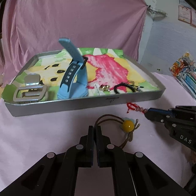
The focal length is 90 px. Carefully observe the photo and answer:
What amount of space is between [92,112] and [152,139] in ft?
0.38

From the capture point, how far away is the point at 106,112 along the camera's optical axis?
154 mm

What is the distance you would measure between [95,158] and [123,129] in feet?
0.19

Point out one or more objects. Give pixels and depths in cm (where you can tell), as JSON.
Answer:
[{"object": "silver buckle", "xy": [29, 92], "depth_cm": 13.5}, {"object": "blue watch", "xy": [73, 78], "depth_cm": 12.4}, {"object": "silver tray", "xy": [80, 105], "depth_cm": 14.1}, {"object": "brown cord hair tie", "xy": [127, 125]}, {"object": "colourful packet", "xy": [186, 72]}]

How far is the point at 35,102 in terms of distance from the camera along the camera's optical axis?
106 mm

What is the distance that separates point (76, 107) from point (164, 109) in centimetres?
21.1

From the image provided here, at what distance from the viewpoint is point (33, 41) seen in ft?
1.85

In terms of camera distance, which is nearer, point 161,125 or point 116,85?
point 161,125

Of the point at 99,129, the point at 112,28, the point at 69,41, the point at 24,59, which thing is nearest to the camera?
the point at 69,41

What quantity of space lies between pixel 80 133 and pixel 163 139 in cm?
15.2

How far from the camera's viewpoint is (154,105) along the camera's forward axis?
0.639ft

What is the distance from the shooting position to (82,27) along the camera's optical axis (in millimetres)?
695

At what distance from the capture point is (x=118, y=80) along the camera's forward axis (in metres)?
0.23

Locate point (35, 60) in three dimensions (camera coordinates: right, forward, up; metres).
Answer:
(-0.209, 0.241, 0.130)

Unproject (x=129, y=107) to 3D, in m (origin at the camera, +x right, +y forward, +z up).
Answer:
(0.061, 0.170, -0.018)

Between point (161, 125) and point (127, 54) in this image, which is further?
point (127, 54)

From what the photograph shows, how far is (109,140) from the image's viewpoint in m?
0.09

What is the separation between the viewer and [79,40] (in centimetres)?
77.3
